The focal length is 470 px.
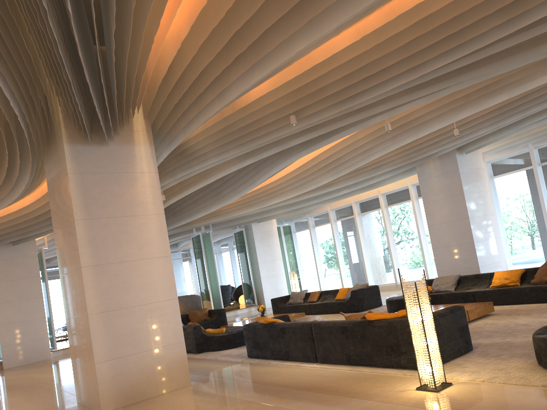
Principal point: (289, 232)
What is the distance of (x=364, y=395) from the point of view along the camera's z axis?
15.7 feet

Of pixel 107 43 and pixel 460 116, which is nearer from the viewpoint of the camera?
pixel 107 43

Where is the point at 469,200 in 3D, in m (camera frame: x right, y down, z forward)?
(4.53, -0.81, 11.97)

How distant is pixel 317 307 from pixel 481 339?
7.06 metres

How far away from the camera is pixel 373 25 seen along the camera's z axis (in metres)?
5.46

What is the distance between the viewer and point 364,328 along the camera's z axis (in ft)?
19.2

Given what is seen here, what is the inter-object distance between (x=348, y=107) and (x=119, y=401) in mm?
5045

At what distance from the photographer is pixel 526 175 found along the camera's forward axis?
13.3 meters

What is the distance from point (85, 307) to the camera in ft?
20.1

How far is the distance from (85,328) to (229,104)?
3502 millimetres

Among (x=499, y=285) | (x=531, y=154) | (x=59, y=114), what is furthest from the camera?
(x=531, y=154)

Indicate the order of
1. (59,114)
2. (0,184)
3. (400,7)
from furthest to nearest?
1. (0,184)
2. (59,114)
3. (400,7)

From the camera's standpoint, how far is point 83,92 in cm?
536

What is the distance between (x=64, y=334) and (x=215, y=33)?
20222 mm

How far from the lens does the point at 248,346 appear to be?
26.3 feet

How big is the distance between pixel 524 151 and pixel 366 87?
8747 mm

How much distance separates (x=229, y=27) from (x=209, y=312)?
35.8 ft

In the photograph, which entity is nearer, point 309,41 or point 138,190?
point 309,41

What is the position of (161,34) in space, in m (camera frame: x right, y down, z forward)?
(-1.39, -2.13, 5.12)

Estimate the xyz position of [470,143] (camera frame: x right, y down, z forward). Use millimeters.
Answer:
(4407, -2169, 11537)

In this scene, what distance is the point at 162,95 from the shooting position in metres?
6.26

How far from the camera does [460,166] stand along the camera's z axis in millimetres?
11991

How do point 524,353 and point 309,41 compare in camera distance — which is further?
point 524,353
